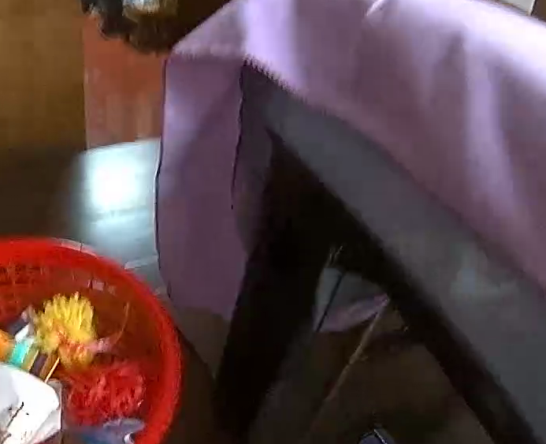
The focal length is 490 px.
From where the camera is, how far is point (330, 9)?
25.0 centimetres

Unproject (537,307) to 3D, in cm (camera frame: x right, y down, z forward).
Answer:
(11.1, 3.0, 17.7)

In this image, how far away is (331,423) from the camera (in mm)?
836

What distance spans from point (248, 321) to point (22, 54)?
127.4 centimetres

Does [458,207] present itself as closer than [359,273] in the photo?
Yes

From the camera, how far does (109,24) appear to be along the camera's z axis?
3.100m

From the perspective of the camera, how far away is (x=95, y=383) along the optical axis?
0.272 meters

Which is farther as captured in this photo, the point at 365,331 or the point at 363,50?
the point at 365,331

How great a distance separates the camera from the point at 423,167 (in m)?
0.214

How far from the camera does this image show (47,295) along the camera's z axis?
317 mm

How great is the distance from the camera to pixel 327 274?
1.321 feet

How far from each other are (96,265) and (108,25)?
328.5 cm

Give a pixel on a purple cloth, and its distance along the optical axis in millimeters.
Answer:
(515, 143), 177 millimeters

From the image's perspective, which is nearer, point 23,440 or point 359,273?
point 23,440

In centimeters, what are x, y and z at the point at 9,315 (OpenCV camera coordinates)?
(-19.3, 6.6, 31.5)

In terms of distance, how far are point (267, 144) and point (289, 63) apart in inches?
4.59

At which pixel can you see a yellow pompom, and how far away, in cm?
(66, 320), 29.8 cm

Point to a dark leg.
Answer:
(263, 269)

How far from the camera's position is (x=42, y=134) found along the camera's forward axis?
4.829 ft

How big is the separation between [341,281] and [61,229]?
3.086 feet
